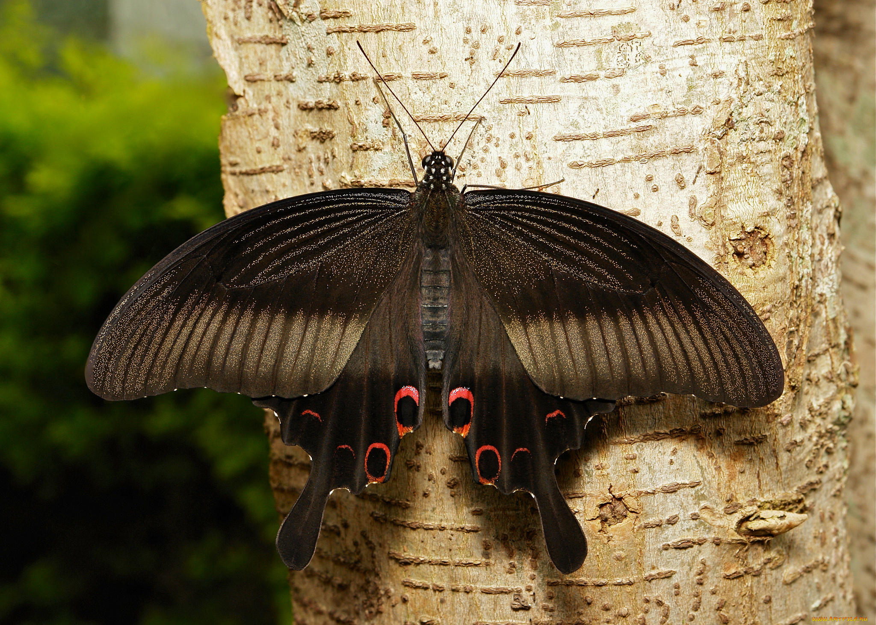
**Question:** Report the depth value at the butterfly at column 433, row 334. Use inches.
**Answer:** 6.0 inches

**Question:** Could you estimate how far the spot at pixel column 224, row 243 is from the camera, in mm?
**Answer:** 153 millimeters

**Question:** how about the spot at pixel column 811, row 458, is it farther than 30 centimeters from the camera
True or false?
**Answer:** false

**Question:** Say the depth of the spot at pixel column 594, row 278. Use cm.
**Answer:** 15.1 centimeters

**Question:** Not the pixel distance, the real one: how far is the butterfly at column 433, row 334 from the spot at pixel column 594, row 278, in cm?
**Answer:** 2.6 centimeters

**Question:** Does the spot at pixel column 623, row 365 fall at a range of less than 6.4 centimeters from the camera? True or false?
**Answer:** false

